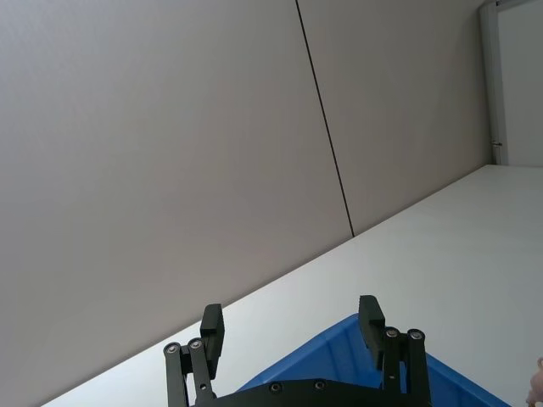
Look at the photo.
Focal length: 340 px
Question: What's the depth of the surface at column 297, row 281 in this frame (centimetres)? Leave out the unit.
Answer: 56.3

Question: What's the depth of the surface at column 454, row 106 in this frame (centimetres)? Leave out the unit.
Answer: 70.7

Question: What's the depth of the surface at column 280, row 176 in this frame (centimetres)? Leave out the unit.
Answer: 56.5

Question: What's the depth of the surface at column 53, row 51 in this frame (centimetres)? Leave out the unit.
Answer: 40.5

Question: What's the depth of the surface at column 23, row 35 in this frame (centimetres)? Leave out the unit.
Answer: 39.1

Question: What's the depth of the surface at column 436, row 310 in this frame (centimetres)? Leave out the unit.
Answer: 41.7

